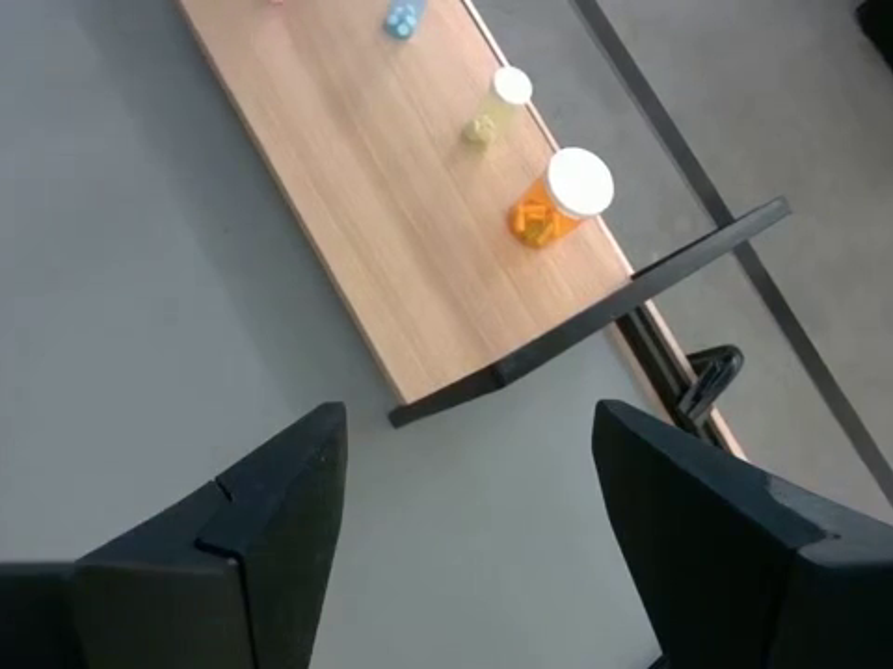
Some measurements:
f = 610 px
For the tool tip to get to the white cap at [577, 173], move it 8.3 cm right, 1.6 cm up and 28.6 cm forward.
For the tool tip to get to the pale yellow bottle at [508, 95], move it 4.1 cm right, 6.1 cm up and 30.6 cm forward.
